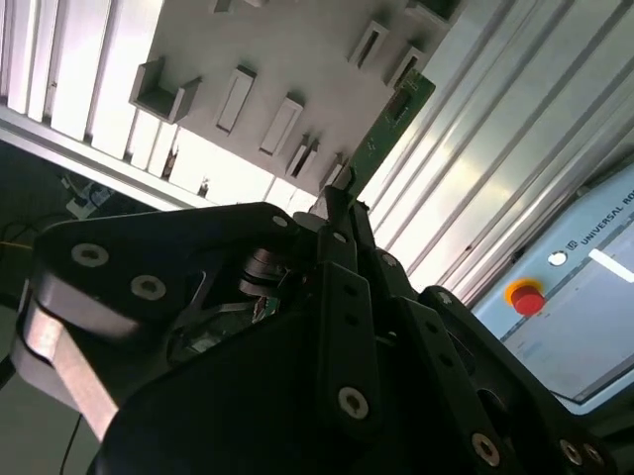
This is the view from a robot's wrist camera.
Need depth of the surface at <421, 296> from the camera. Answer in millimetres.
Maybe 123 millimetres.
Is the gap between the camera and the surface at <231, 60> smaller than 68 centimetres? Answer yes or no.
Yes.
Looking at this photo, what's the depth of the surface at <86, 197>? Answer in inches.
51.8 inches or so.
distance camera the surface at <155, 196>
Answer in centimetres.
I'd estimate 40.6 centimetres.
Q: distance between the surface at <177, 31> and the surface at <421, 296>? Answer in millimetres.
~306 millimetres
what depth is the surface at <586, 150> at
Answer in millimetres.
360 millimetres from the camera.
